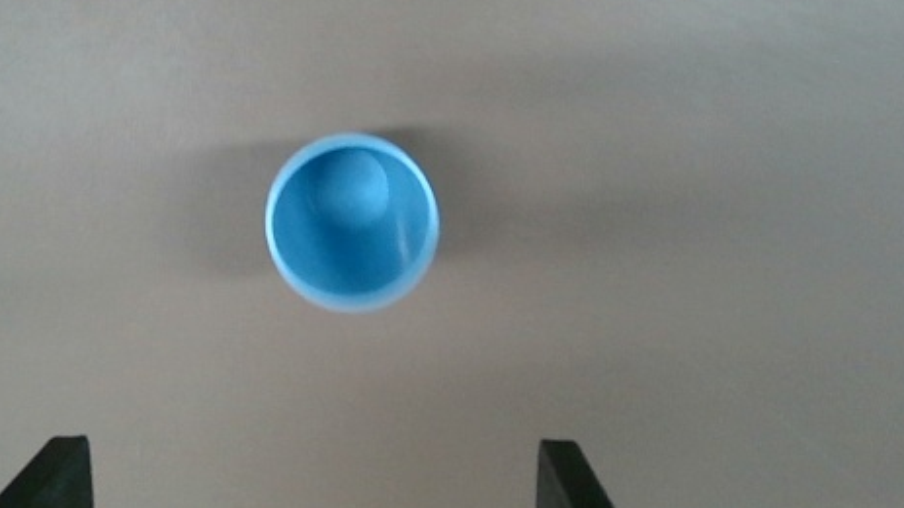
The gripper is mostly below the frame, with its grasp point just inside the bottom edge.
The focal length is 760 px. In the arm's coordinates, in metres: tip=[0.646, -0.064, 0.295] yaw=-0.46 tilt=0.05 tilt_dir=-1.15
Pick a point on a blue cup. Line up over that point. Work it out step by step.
Blue cup: pixel (352, 223)
Going straight down, the gripper lands at: (322, 287)
Offset right in the image ≈ 0.017 m
Offset up in the image ≈ 0.014 m
Image right, in the arm's axes = (cos(yaw), sin(yaw)) = (cos(-0.46), sin(-0.46)) = (0.896, -0.444)
Image up, in the arm's axes = (-sin(yaw), cos(yaw)) = (0.444, 0.896)
Move = offset right × image right + offset up × image up = 0.017 × (0.896, -0.444) + 0.014 × (0.444, 0.896) = (0.021, 0.005) m
Target = tip + move = (0.646, -0.064) + (0.021, 0.005) = (0.667, -0.059) m
Distance to move = √(0.021² + 0.005²) = 0.022 m
Lined up already (within 0.02 m)? 0.022 ≥ 0.02, so no
